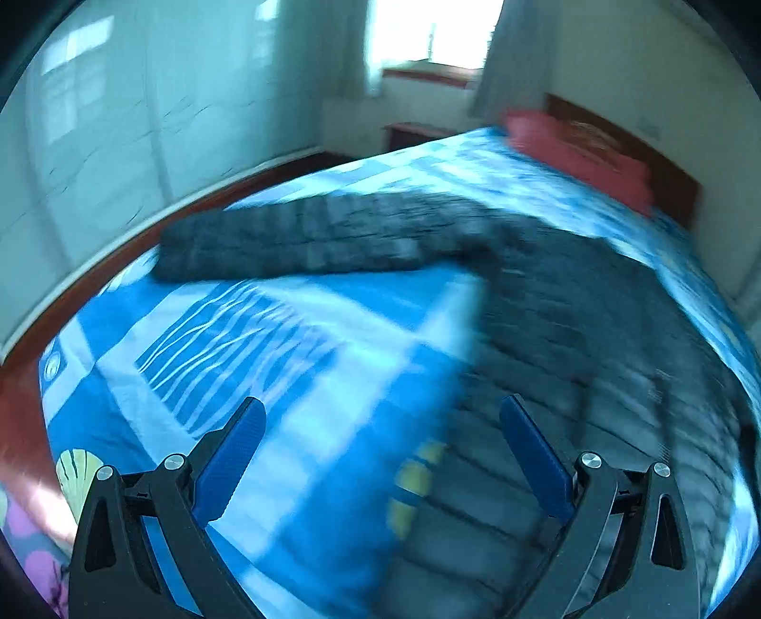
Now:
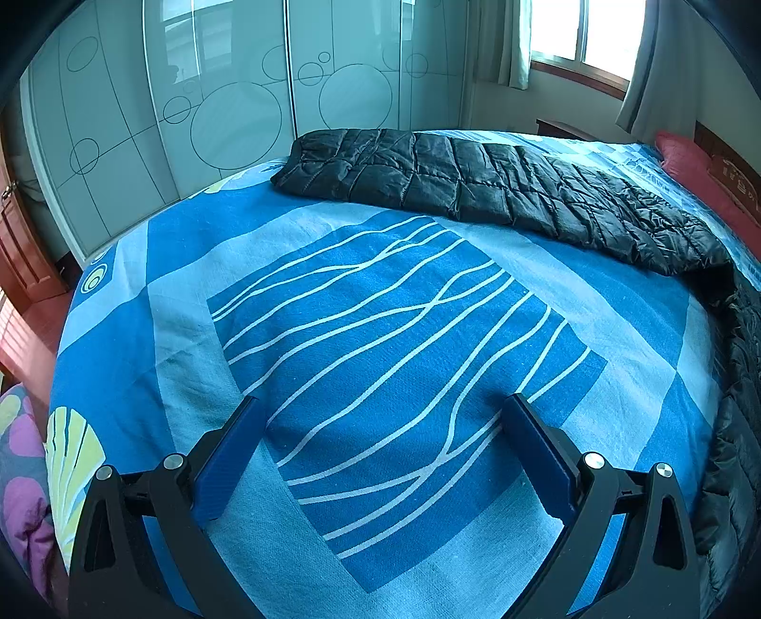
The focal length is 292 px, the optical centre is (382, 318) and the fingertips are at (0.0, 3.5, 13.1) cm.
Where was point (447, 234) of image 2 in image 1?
[255, 291]
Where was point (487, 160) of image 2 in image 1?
[288, 220]
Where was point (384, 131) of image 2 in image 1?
[219, 213]
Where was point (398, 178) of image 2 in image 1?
[228, 256]
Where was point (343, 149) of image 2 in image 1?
[193, 238]
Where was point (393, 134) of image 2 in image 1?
[226, 218]
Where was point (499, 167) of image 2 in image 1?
[295, 225]
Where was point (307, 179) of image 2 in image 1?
[172, 270]
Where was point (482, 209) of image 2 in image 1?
[277, 267]
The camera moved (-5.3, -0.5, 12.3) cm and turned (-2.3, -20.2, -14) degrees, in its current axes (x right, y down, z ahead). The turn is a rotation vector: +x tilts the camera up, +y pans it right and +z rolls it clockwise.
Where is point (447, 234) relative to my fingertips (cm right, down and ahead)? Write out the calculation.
Match in image 1: (255, 291)
Lens distortion: too large to triangulate
Depth by eye ≈ 16.4 cm
Right of the camera ≈ 3.8 cm
Down from the camera ≈ -4.9 cm
Offset = (right, down, depth) - fingertips = (3.8, -4.9, 16.4) - (0.0, 3.5, 13.1) = (3.8, -8.4, 3.3) cm
Between the fingers? no
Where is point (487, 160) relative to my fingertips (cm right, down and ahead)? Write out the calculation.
Match in image 1: (288, 220)
Lens distortion: too large to triangulate
Depth by eye ≈ 21.9 cm
Right of the camera ≈ 9.2 cm
Down from the camera ≈ -14.0 cm
Offset = (right, down, depth) - fingertips = (9.2, -14.0, 21.9) - (0.0, 3.5, 13.1) = (9.2, -17.5, 8.8) cm
Between the fingers? no
